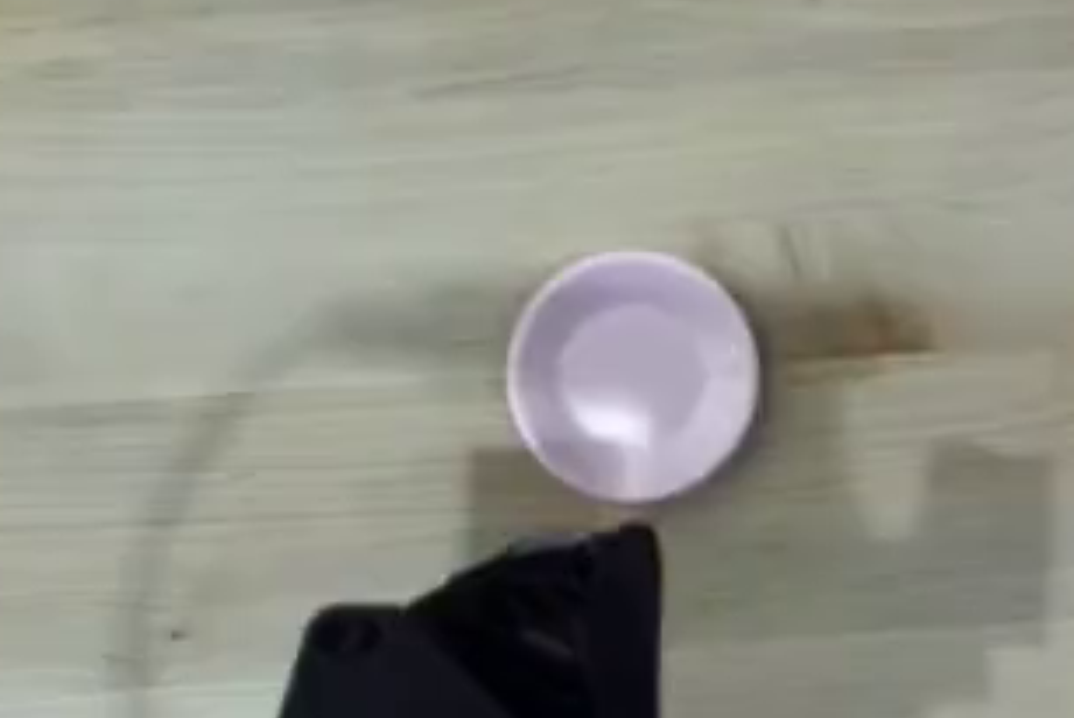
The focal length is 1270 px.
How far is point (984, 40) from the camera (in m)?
0.416
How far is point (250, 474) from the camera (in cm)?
40.5
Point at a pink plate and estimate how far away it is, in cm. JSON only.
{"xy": [631, 373], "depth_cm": 40.5}
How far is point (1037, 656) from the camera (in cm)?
42.5
